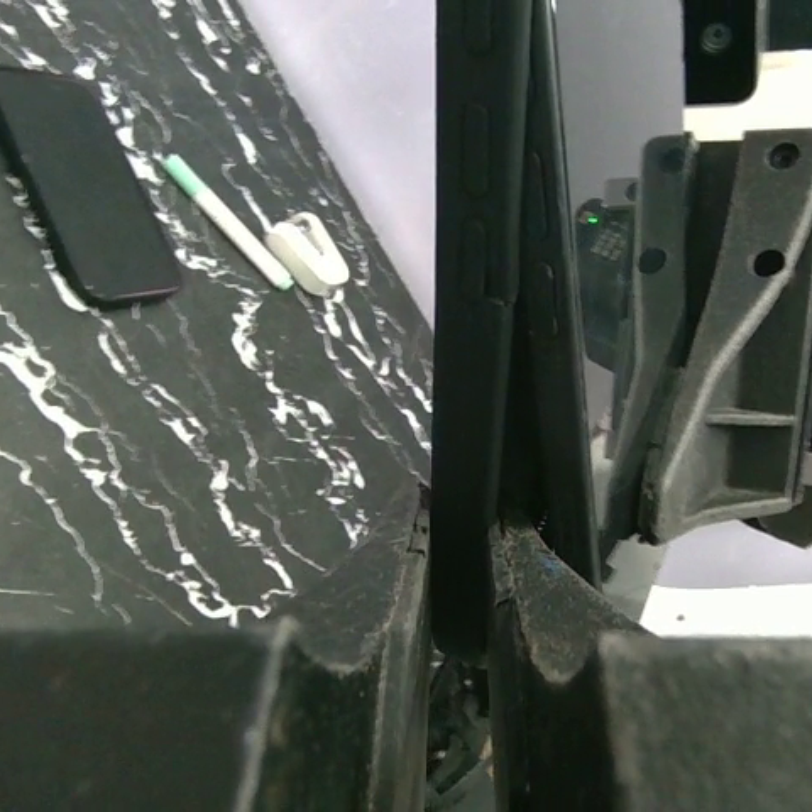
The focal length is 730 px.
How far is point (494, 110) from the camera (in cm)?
9.3
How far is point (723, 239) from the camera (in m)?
0.193
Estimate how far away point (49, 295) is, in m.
0.408
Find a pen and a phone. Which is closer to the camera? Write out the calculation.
Pen: pixel (237, 232), depth: about 54.2 cm
Phone: pixel (48, 122), depth: about 43.5 cm
Comparison: 43.5 < 54.2
Closer to the camera: phone
